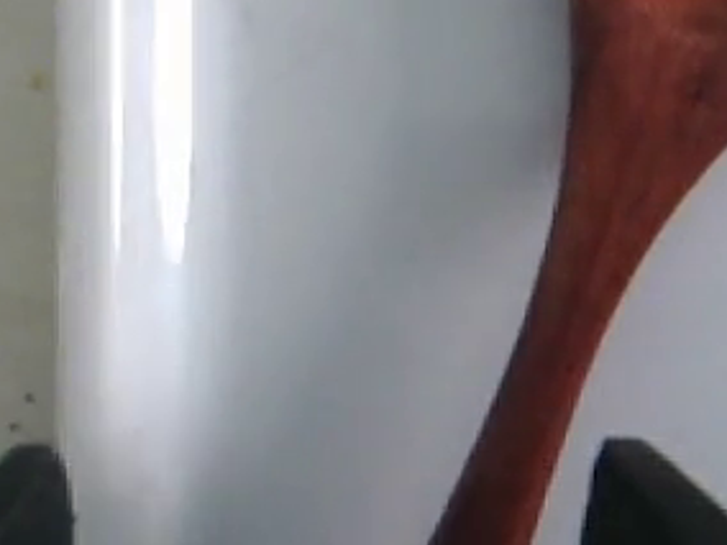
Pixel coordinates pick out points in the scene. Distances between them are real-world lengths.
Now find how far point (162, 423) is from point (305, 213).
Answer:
It's about 3.1 centimeters.
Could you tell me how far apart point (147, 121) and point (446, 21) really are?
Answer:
Approximately 3.8 centimeters.
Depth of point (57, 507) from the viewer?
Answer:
10.6 centimeters or so.
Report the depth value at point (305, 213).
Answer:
It's about 15.3 centimeters away.
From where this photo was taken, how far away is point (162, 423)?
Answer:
15.2 centimeters.
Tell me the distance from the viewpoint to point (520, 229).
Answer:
It's about 15.1 centimeters away.
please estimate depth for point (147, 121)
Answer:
Estimated at 15.0 centimeters.
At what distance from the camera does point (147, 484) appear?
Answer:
It's roughly 15.3 centimeters from the lens.
